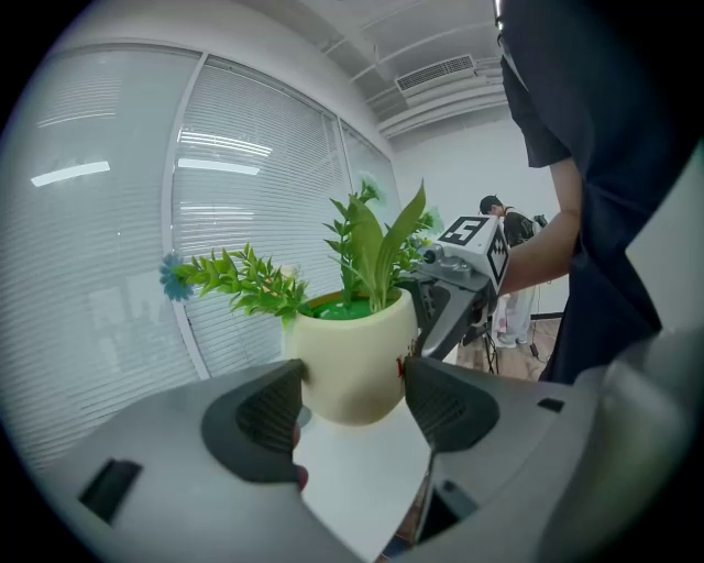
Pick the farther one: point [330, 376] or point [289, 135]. point [289, 135]
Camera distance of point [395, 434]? ~25.4 centimeters
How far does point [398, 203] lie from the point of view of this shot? ~199.0 centimeters
